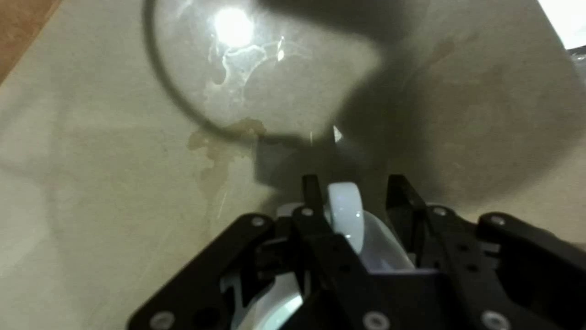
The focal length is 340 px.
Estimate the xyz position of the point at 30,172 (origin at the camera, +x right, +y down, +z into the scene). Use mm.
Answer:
(-151, 3, 191)

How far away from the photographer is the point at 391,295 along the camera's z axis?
86mm

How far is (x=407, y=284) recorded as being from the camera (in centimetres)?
9.2

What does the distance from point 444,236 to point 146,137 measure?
0.155 m

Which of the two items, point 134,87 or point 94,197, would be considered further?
point 94,197

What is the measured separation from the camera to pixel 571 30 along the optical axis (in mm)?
163

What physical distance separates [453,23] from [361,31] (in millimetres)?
43

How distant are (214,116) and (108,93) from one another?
0.055m

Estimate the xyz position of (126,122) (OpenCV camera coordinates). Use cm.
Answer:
(-9.0, -2.3, 18.0)

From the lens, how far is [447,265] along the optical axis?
9.1 centimetres

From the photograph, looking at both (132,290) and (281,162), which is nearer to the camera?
(281,162)

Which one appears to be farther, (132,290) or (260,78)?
(132,290)

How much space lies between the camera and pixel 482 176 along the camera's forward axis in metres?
0.196

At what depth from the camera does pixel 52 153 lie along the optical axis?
187 mm

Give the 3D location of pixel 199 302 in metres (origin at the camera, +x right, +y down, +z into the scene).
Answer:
(-0.024, 0.034, 0.083)

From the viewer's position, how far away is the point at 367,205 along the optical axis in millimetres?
204

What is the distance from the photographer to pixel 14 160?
188 millimetres

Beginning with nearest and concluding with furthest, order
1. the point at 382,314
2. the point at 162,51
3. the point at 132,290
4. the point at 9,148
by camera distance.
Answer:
the point at 382,314, the point at 162,51, the point at 9,148, the point at 132,290

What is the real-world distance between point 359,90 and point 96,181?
15.7 centimetres

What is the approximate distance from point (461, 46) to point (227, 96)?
120mm

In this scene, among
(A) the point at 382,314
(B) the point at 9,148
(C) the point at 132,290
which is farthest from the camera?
(C) the point at 132,290

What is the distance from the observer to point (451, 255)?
94 millimetres

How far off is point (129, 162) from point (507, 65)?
0.680ft
